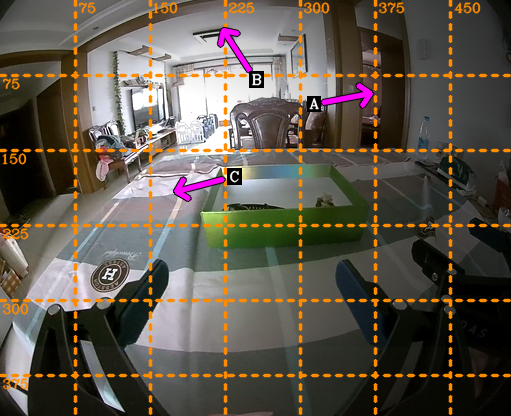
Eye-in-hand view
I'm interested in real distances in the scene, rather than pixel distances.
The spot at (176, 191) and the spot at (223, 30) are 4.15 meters apart.
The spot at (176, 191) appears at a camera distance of 0.55 meters.
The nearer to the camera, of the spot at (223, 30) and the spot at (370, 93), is the spot at (223, 30).
